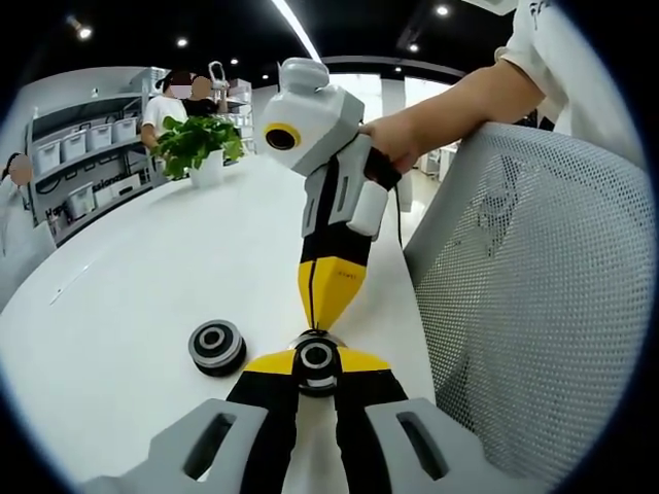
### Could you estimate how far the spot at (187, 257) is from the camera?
Relative to the camera, the spot at (187, 257) sits at a depth of 26.3 centimeters.

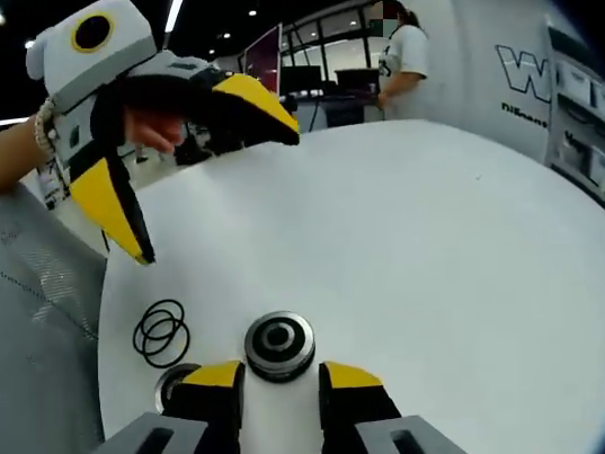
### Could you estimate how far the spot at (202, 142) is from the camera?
Relative to the camera, the spot at (202, 142) sits at a depth of 284.1 centimeters.

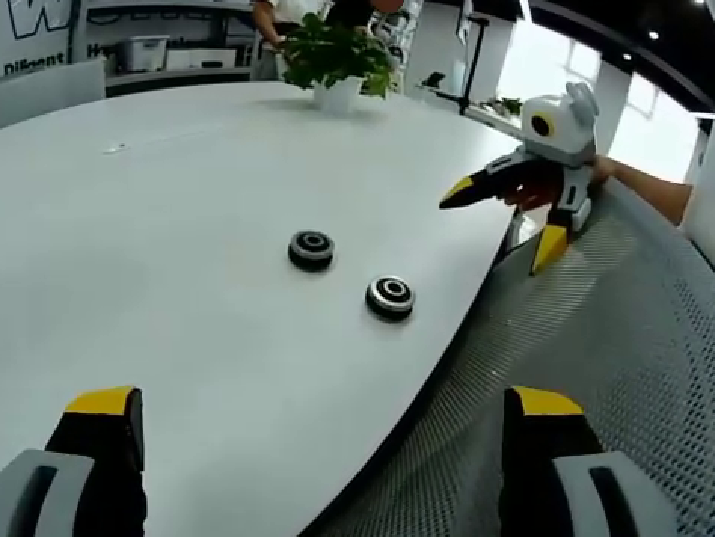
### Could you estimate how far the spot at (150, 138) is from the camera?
Relative to the camera, the spot at (150, 138) sits at a depth of 48.8 centimeters.

